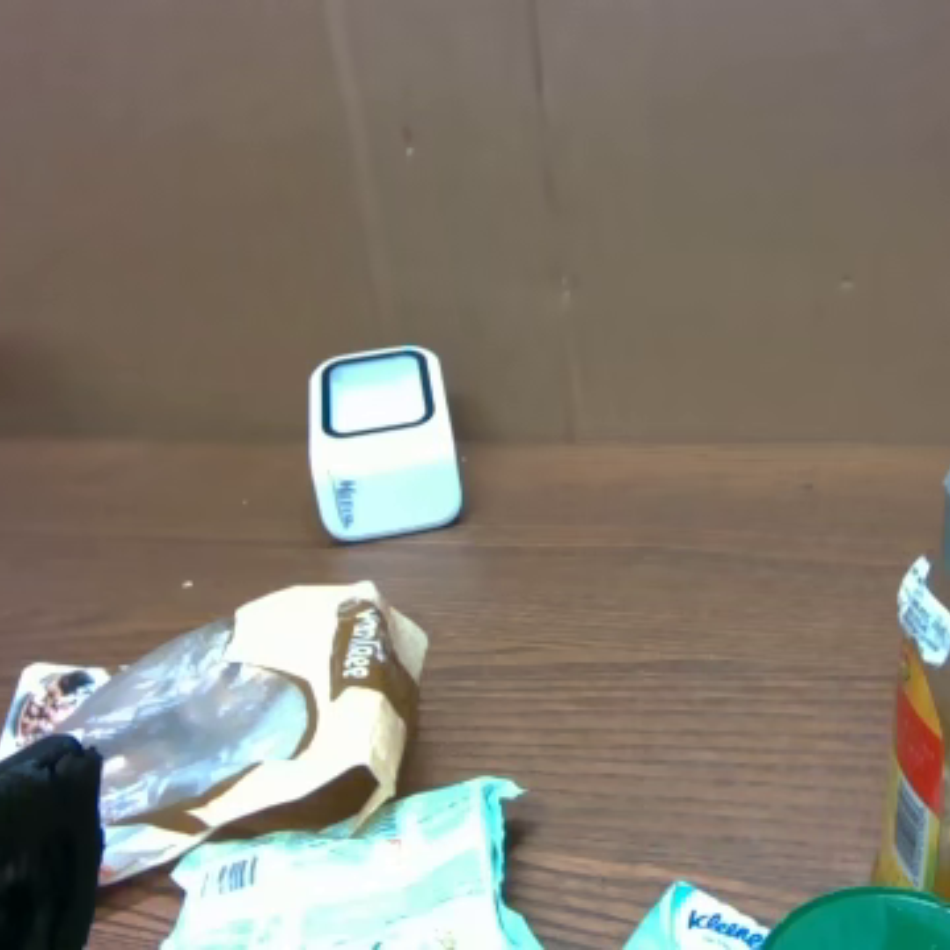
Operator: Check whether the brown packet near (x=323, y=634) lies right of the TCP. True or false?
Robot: false
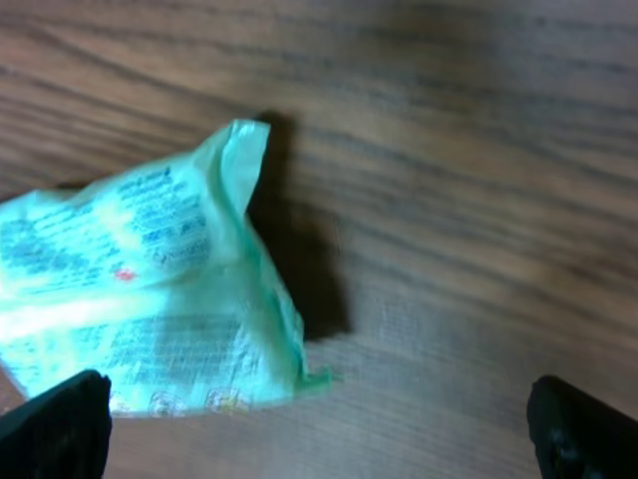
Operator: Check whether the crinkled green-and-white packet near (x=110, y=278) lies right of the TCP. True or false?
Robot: false
